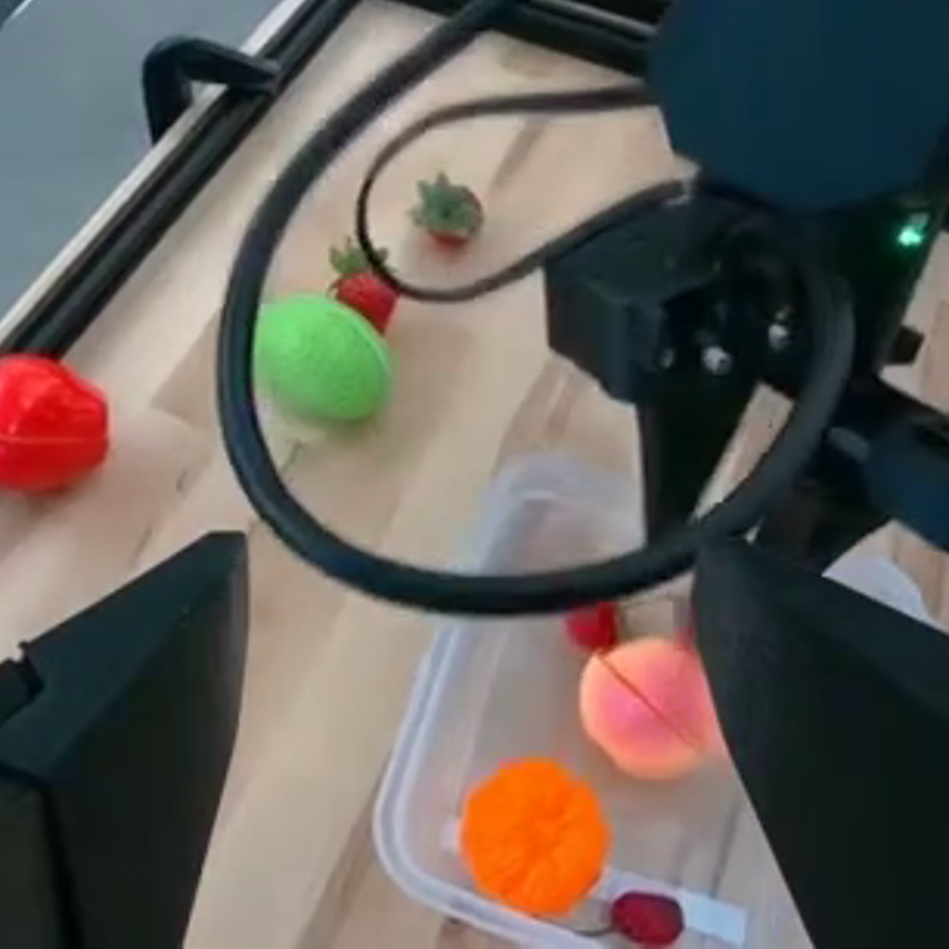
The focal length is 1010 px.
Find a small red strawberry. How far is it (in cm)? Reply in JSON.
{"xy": [448, 215], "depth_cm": 53.8}
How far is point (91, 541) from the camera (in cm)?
44.8
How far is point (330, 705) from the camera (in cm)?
40.9
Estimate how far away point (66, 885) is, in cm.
6.1
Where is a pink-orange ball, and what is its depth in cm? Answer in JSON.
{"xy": [646, 699], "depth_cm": 36.9}
